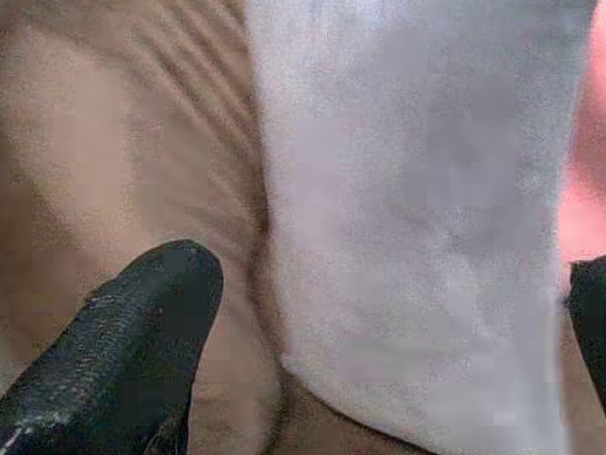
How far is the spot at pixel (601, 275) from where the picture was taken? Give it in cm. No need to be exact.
9

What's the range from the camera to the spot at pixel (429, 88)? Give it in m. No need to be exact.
0.34

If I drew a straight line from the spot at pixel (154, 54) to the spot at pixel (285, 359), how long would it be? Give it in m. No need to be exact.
0.36

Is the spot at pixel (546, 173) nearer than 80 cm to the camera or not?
Yes.

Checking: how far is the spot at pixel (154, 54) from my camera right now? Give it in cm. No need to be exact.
63

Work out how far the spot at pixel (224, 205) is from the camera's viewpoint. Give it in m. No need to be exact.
0.65

